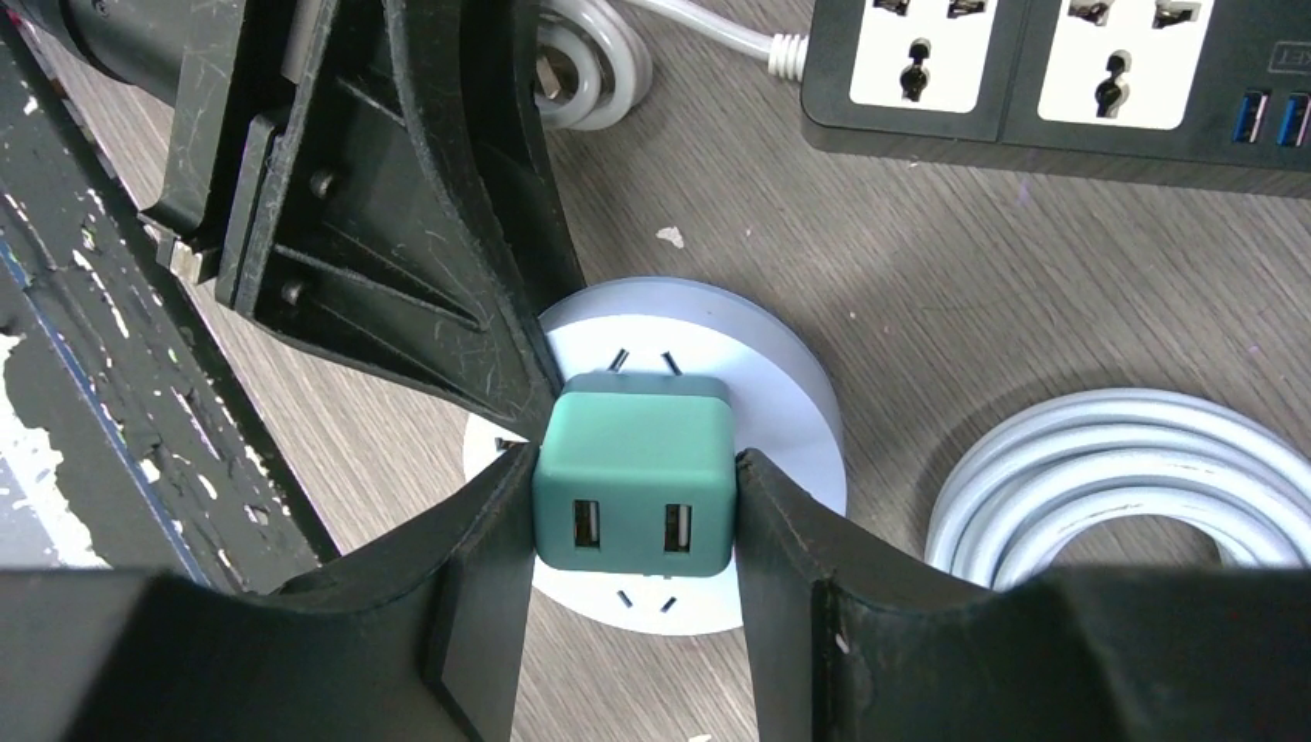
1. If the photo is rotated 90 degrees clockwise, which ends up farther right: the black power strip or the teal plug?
the black power strip
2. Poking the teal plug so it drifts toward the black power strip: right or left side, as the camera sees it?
left
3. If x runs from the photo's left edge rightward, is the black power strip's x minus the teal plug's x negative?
no
